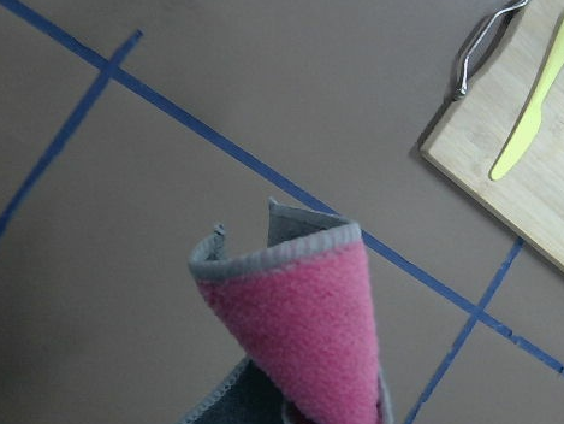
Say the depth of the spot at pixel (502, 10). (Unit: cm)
about 49.1 cm
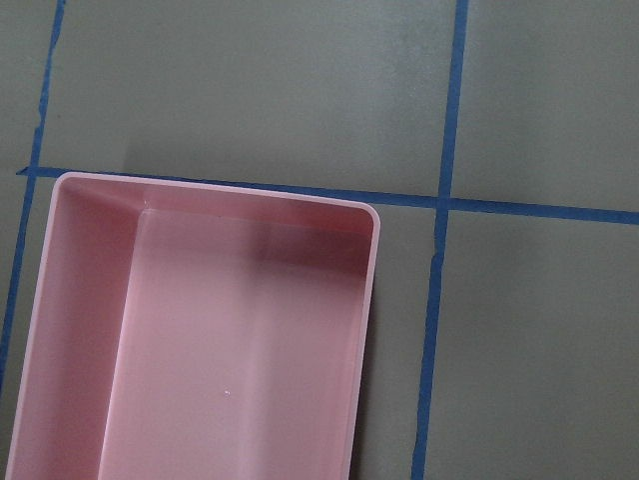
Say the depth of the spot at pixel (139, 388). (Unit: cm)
about 42.3 cm
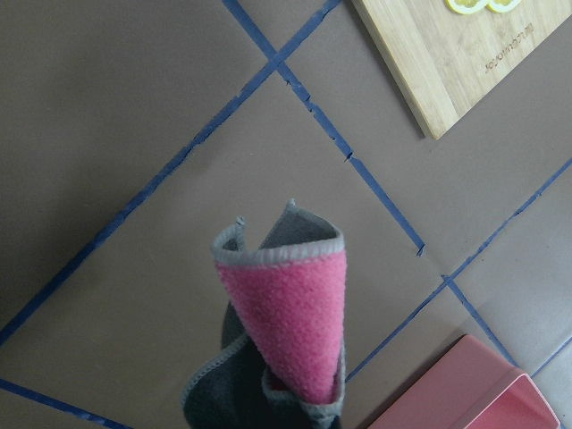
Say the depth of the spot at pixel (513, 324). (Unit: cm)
about 69.6 cm
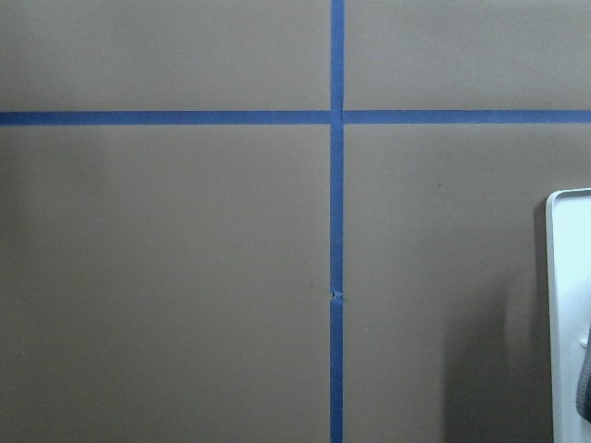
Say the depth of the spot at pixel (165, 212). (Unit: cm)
about 33.5 cm
